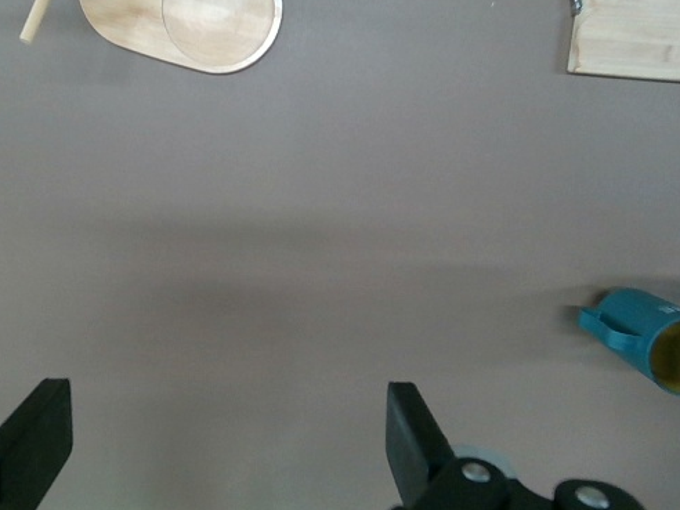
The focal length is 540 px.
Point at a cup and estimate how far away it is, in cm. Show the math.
Position in the image: (647, 337)
Edges: (634, 367), (663, 300)
Span in pixels = √((663 − 634)² + (367 − 300)²) = 73 px
Real span ≈ 7.7 cm
Distance from the camera = focal length × real span ÷ span in pixels = 540 × 7.7 ÷ 73 = 57.0 cm
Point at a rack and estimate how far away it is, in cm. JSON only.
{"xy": [185, 6], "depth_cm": 57.0}
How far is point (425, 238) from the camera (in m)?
0.614
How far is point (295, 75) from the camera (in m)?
0.587
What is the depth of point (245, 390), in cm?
64.4
